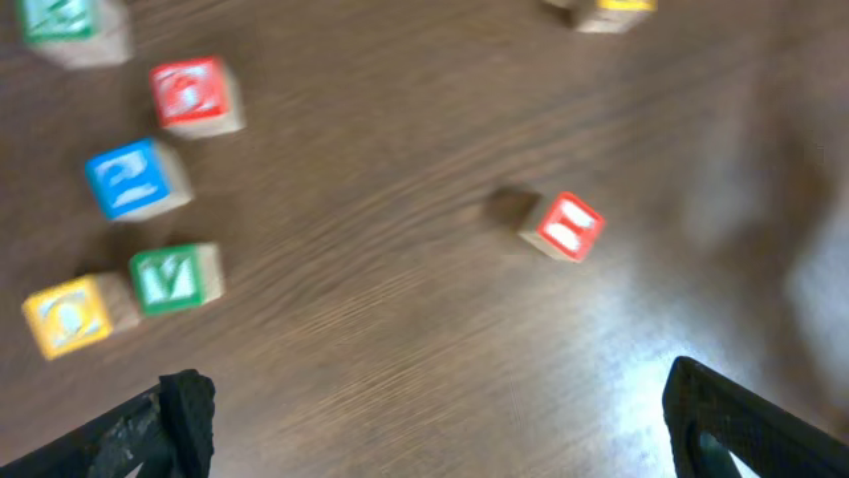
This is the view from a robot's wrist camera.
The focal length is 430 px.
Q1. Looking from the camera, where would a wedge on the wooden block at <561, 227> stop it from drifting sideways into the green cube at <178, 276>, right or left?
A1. left

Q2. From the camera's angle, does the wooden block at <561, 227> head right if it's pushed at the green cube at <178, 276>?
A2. no

